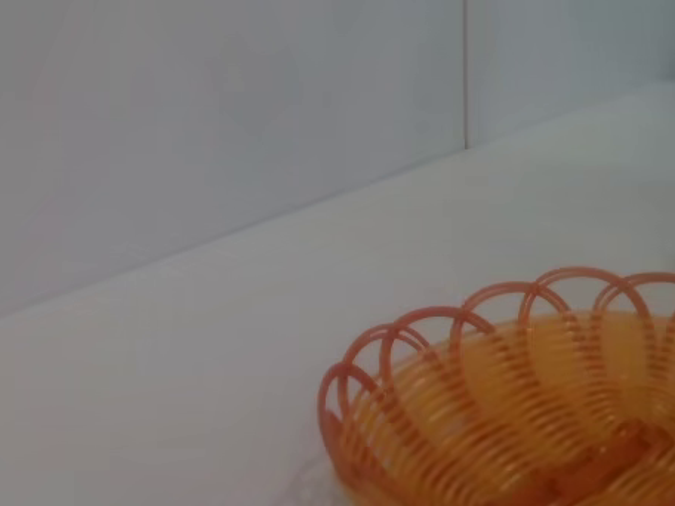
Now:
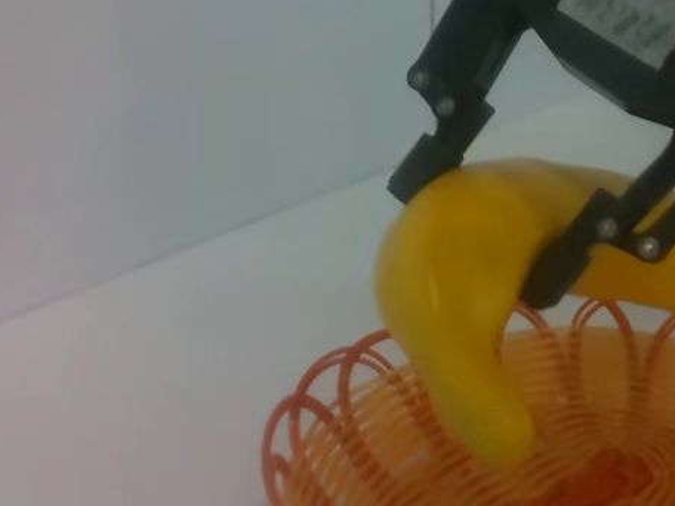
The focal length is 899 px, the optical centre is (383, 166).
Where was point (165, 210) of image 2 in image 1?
[208, 206]
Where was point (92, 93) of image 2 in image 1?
[143, 94]
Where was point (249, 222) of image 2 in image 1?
[286, 219]
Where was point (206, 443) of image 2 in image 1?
[253, 416]
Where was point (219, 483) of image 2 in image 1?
[267, 451]
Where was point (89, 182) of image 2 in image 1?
[139, 178]
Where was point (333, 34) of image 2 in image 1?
[368, 41]
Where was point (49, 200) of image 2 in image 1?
[102, 194]
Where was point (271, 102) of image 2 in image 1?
[308, 105]
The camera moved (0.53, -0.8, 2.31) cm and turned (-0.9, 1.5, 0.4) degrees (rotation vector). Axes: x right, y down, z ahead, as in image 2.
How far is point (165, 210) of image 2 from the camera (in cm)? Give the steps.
In image 1: (208, 206)
Lens distortion: small
With the camera's turn undone = (208, 206) rotated by (0.9, -1.5, -0.4) degrees = (184, 193)
Disparity in x = 184 - 165 = 19 px
Pixels from centre = 184 - 383 = -199 px
Depth = (focal length * move right - pixels from centre * move ahead) / disparity = (899 * 0.53 - (-199) * 2.31) / 19 = (476.47 - (-459.69)) / 19 = 936.16 / 19 = 49.3 cm
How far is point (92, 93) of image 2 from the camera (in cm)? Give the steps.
In image 1: (143, 94)
Lens distortion: small
With the camera's turn undone = (143, 94) rotated by (0.9, -1.5, -0.4) degrees = (117, 81)
Disparity in x = 117 - 92 = 25 px
Pixels from centre = 117 - 383 = -266 px
Depth = (focal length * move right - pixels from centre * move ahead) / disparity = (899 * 0.53 - (-266) * 2.31) / 25 = (476.47 - (-614.46)) / 25 = 1090.93 / 25 = 43.6 cm
